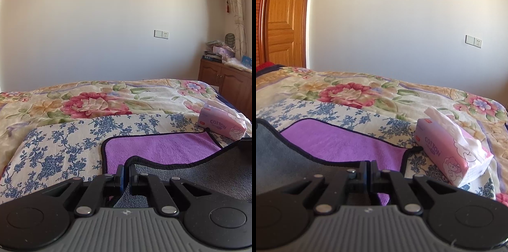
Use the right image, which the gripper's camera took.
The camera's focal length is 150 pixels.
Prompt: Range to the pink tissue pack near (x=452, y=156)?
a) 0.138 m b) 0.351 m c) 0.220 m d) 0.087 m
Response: c

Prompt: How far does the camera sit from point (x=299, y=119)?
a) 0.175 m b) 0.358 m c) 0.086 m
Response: b

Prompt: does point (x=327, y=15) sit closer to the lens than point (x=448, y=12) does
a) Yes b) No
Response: b

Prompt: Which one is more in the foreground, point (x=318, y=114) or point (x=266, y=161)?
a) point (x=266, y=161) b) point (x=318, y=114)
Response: a

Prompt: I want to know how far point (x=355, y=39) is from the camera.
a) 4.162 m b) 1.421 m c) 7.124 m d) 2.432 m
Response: b

